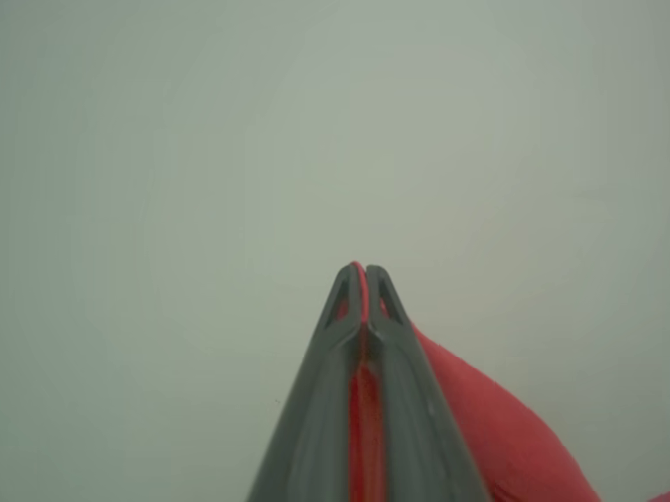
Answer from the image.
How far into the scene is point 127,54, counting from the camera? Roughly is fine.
15 inches
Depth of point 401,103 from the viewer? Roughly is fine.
17 inches
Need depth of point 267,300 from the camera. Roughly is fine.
17 inches
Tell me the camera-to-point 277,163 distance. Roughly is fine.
16 inches
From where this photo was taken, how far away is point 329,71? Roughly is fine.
16 inches
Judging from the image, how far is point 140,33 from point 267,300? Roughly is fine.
13 inches
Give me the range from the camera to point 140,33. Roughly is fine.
15 inches
